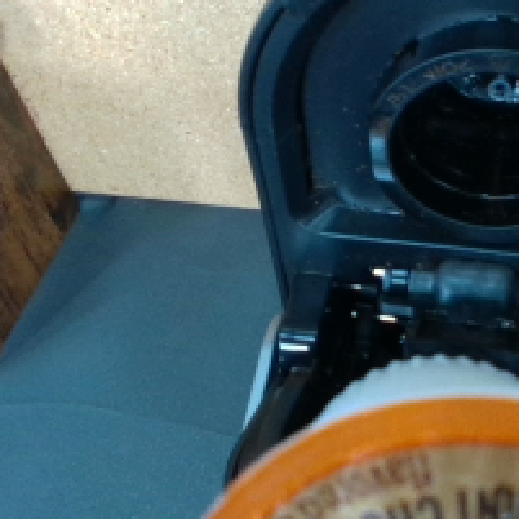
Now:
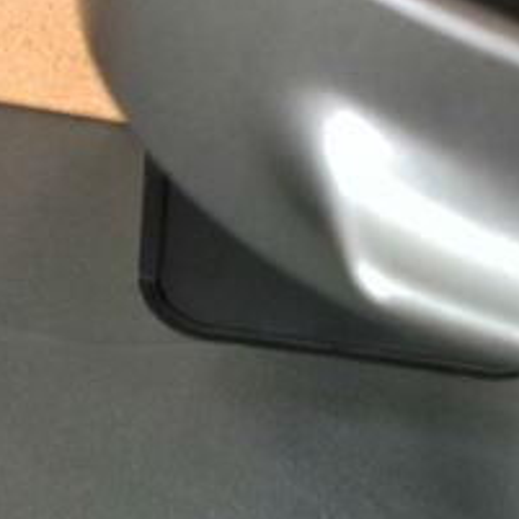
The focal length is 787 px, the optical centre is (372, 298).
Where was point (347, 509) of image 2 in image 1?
out of view
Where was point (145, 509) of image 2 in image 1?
out of view
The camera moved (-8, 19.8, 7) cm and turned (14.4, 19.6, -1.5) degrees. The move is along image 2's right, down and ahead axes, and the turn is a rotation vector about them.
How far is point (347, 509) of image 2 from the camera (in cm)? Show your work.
Match in image 1: out of view, so can't triangulate
Estimated depth ≈ 29.7 cm
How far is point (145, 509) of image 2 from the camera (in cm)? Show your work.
Match in image 1: out of view, so can't triangulate
Estimated depth ≈ 28.6 cm
